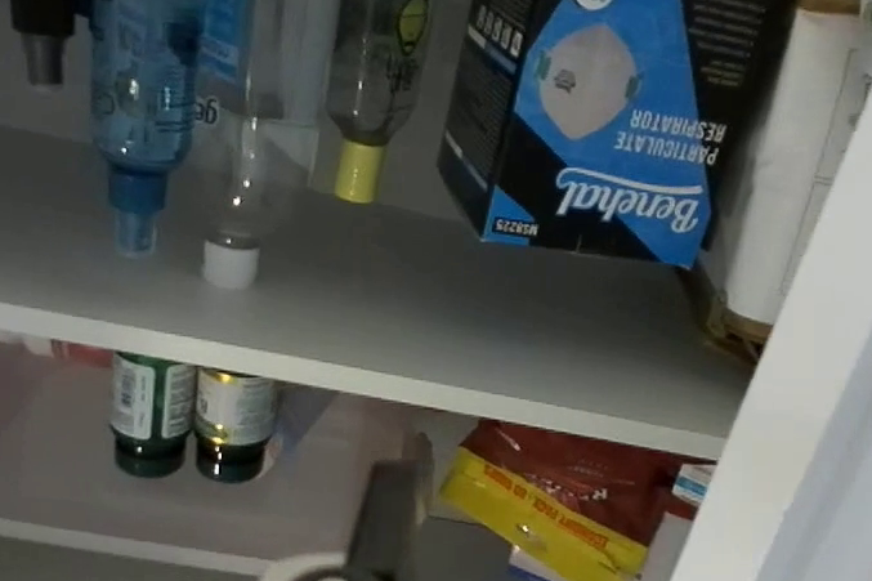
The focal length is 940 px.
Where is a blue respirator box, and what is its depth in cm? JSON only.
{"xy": [624, 43], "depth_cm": 46.8}
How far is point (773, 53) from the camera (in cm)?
48.5
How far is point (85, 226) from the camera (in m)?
0.560
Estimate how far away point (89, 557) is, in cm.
69.8
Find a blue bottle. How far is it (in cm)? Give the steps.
Pixel: (143, 139)
Edges: (92, 84), (193, 92)
Span in pixels = √((193 - 92)² + (92 - 84)²) = 101 px
Physical span ≈ 4.4 cm
Distance = focal length × physical span / span in pixels = 940 × 4.4 / 101 = 41.0 cm
